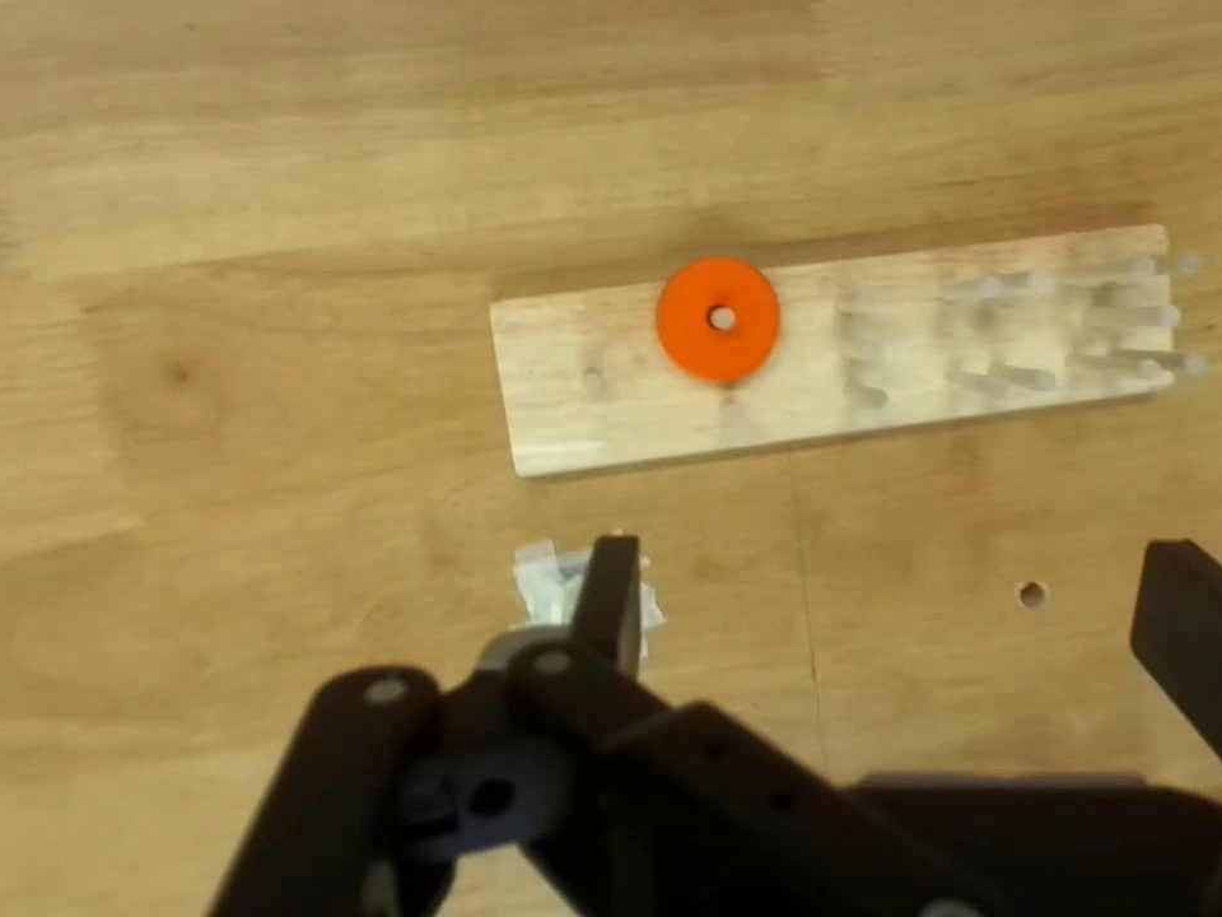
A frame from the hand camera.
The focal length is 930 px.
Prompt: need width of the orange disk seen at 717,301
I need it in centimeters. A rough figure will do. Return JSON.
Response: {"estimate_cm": 4}

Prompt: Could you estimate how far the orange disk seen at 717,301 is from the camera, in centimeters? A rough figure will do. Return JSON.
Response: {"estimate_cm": 28}

